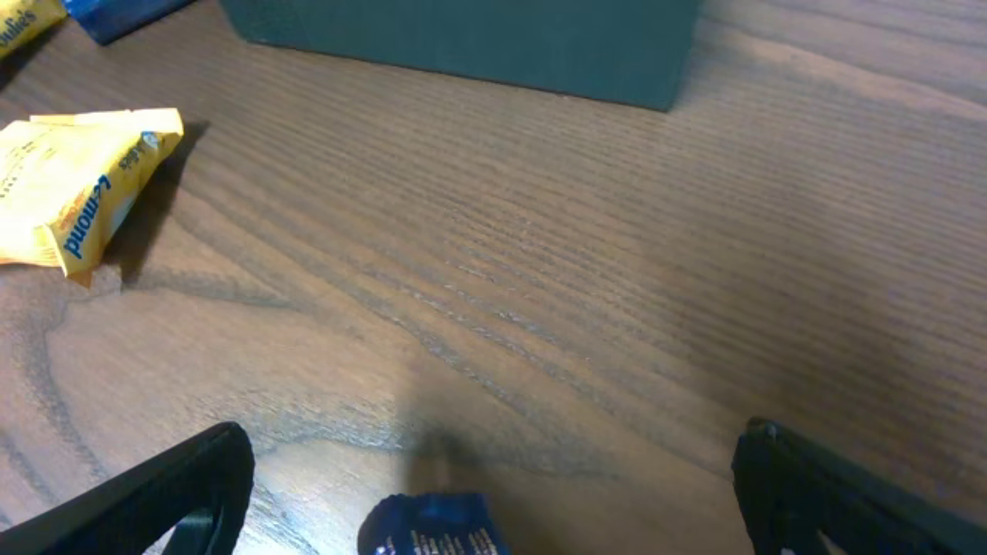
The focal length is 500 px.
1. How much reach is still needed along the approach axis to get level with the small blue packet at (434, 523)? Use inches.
Roughly 0.5 inches.
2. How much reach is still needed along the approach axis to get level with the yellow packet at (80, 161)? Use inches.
Roughly 4.1 inches.
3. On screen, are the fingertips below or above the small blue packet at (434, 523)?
In the image, the fingertips are above the small blue packet at (434, 523).
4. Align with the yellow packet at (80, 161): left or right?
I'm going with left.
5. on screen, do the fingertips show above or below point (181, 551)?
The fingertips appear above point (181, 551) in the picture.
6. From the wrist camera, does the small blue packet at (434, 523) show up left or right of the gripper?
Easy: left.
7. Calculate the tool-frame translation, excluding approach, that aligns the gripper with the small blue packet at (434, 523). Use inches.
Shift 0.5 inches left and 1.3 inches down.
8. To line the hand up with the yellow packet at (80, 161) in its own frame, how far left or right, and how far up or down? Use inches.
It's 5.7 inches left and 1.4 inches up in the gripper's frame.
